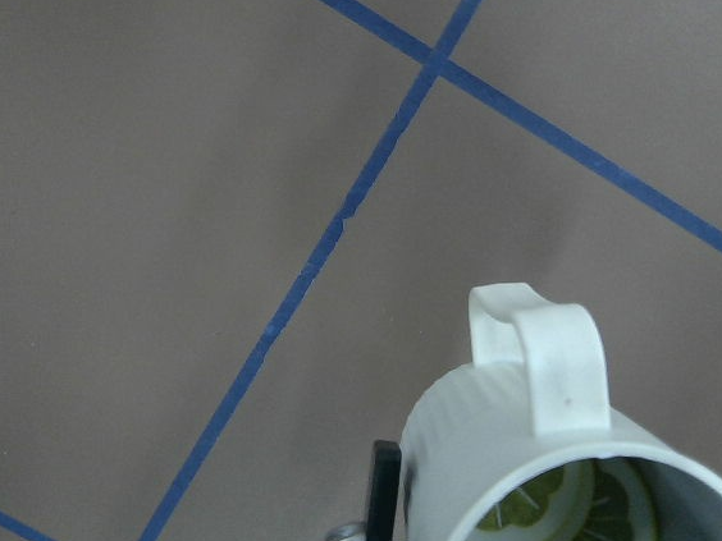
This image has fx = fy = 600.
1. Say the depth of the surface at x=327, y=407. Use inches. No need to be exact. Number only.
15
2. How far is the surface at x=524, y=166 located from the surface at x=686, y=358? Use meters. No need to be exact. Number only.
0.16
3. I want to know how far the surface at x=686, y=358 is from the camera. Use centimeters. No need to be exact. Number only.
36
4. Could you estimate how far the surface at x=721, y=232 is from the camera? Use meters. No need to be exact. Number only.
0.34
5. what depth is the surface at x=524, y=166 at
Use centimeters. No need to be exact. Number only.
34
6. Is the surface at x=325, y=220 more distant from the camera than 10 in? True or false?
True.
